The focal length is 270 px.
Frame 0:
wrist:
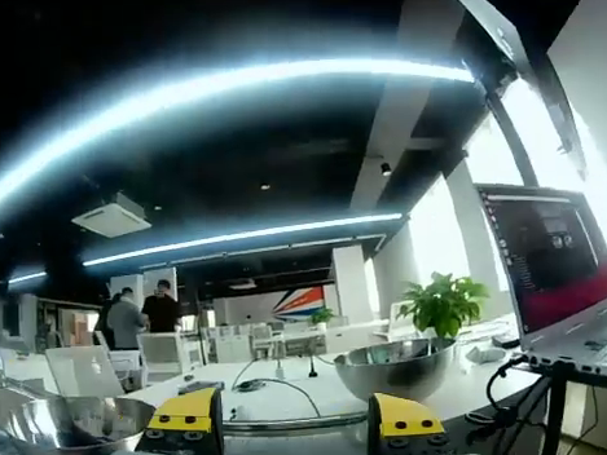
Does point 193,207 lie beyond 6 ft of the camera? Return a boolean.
True

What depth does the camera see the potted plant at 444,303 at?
2.8 ft.

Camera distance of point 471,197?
9.9 ft.

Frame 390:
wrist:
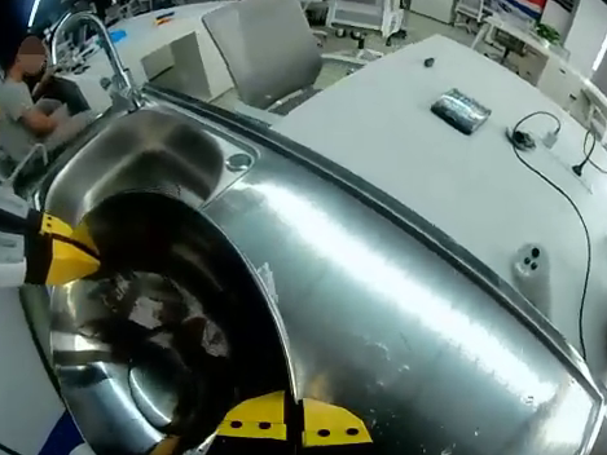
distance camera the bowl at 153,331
0.5 ft.

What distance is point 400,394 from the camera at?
0.7 ft.

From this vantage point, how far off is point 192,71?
5.5 ft.

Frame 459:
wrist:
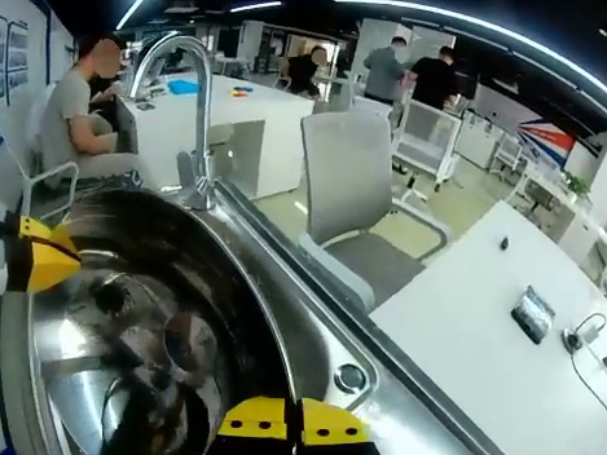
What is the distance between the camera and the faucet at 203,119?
1.3 ft.

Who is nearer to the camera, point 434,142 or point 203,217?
Point 203,217.

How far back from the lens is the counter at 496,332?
1.3 ft.

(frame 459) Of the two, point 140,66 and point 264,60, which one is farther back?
Point 264,60.

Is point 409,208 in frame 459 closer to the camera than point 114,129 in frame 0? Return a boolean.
True

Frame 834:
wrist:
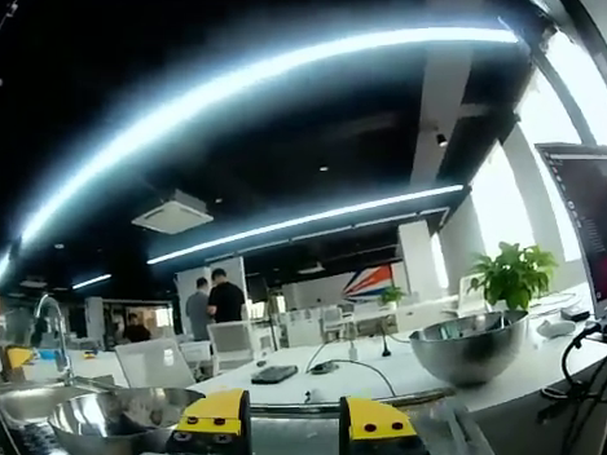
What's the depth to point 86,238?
12.4 ft.

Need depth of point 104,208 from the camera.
10.7 ft.

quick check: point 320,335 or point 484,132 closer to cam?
Point 484,132.

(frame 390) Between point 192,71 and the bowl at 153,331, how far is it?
6.9 ft.

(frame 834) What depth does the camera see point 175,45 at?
5.6 ft.

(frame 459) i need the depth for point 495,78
11.9 ft.

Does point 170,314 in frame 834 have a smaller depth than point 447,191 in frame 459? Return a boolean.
False

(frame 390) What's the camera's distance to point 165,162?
1.9 ft.

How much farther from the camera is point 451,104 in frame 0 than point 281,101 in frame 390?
5.0 ft.

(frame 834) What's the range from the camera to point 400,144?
11.4 ft.

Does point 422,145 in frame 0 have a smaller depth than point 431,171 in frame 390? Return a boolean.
False

